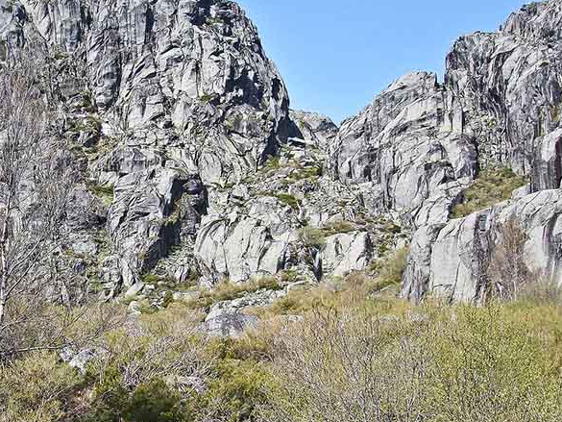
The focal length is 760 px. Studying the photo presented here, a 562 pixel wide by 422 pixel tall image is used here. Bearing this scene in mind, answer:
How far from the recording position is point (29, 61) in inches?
1134

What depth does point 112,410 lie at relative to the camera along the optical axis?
26.4 metres

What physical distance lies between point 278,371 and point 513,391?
12.7m

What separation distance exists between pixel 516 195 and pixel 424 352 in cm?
6278

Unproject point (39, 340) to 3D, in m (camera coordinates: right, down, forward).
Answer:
(-8.66, 4.67, 26.29)

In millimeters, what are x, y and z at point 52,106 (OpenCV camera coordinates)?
(-8852, -4088, 28795)

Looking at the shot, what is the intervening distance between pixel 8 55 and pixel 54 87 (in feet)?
9.84

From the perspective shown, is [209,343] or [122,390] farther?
[209,343]

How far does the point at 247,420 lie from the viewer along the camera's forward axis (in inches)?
1142

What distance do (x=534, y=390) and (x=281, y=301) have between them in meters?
46.8

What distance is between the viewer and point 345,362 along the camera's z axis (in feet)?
74.5

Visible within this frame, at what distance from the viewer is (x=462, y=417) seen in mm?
18283

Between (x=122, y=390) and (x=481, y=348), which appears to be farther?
(x=122, y=390)

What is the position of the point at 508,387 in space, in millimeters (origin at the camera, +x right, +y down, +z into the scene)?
(5325, 4248, 19147)

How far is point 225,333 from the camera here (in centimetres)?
4737

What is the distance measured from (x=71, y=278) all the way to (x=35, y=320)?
4.89 meters

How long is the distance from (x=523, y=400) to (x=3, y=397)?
1438 cm

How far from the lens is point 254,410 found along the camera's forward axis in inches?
1101

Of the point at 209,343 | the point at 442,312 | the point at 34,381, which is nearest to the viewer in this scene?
the point at 34,381

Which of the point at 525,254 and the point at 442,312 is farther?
the point at 525,254

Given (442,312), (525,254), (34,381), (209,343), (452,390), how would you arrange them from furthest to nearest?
(525,254)
(209,343)
(442,312)
(34,381)
(452,390)

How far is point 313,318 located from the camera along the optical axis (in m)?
41.0

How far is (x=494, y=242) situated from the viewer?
71.3 metres
